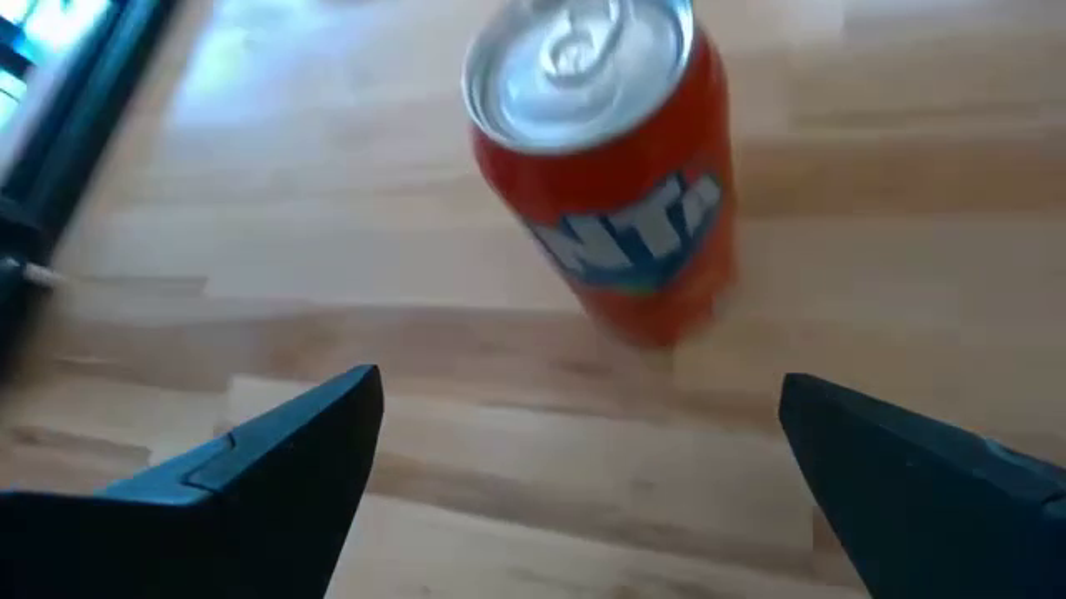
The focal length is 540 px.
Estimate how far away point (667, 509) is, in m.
0.197
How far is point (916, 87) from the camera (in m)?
0.226
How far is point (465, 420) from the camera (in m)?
0.240
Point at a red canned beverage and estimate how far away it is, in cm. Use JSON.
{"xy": [593, 74], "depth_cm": 11.9}
